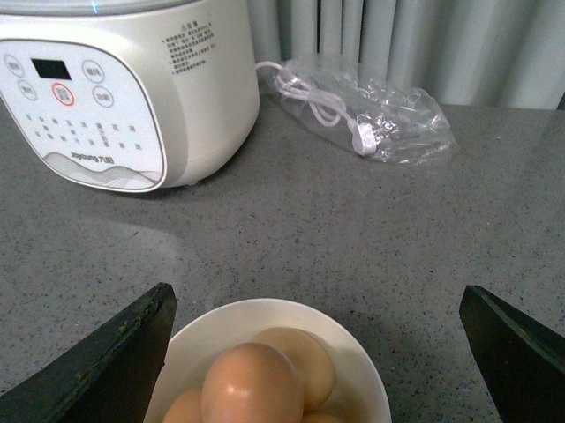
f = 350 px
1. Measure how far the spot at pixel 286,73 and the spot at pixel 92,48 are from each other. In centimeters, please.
28.6 cm
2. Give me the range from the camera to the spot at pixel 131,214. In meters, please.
0.335 m
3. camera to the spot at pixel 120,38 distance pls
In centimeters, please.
23.9 cm
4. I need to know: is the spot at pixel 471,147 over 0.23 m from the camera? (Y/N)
Y
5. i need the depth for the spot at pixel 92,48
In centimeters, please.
23.8 cm
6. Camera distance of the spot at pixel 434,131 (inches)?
14.4 in
